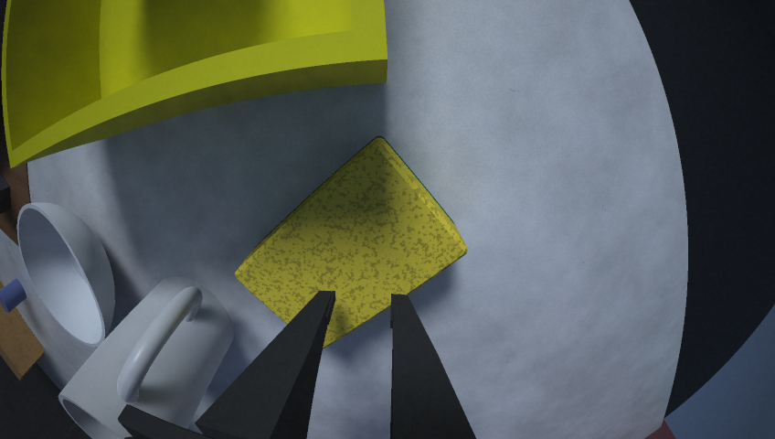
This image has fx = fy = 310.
Is the bowl at (x=65, y=271) beyond where the jaws end up after a 0.01 meters advance along their pointing direction?
a: Yes
b: No
Answer: a: Yes
nearest to the jaws — the sponge at (x=355, y=242) or the mug?
a: the mug
b: the sponge
Answer: b: the sponge
Determine how far the end effector tips are from the spot at (x=520, y=185).
a: 0.161 meters
b: 0.094 meters
Answer: b: 0.094 meters
What's the hand-relative offset to the spot at (x=513, y=355)?
a: 0.096 meters left / 0.087 meters down / 0.043 meters forward
b: 0.096 meters right / 0.087 meters down / 0.043 meters forward
c: 0.096 meters left / 0.087 meters up / 0.043 meters forward
d: 0.096 meters right / 0.087 meters up / 0.043 meters forward
Answer: b: 0.096 meters right / 0.087 meters down / 0.043 meters forward
If I want the fingers aimed exactly at the bowl at (x=65, y=271), how do I shift them without going forward?
a: 0.262 meters right / 0.026 meters up
b: 0.262 meters left / 0.026 meters up
c: 0.262 meters right / 0.026 meters down
d: 0.262 meters left / 0.026 meters down
Answer: d: 0.262 meters left / 0.026 meters down
offset fingertips→the spot at (x=341, y=26), gripper frame, all three axes
a: 0.011 meters left / 0.106 meters down / 0.041 meters forward
b: 0.011 meters left / 0.106 meters up / 0.041 meters forward
Answer: b: 0.011 meters left / 0.106 meters up / 0.041 meters forward
